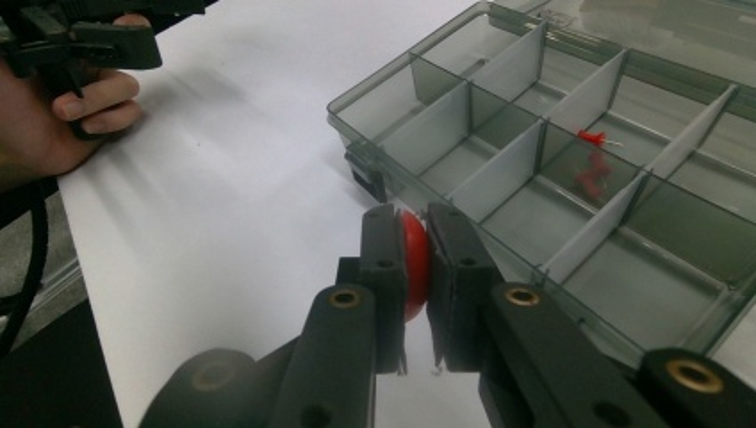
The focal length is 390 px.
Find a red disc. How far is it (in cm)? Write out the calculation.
Location: (416, 239)
Opposite edges: (414, 216), (418, 312)
Span in the image = √((418 − 414)² + (312 − 216)²) = 96 px
Actual span ≈ 2.5 cm
Depth = focal length × actual span / span in the image = 390 × 2.5 / 96 = 10.2 cm
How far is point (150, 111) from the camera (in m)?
0.343
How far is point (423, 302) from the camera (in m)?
0.094
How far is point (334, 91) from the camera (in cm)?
29.5
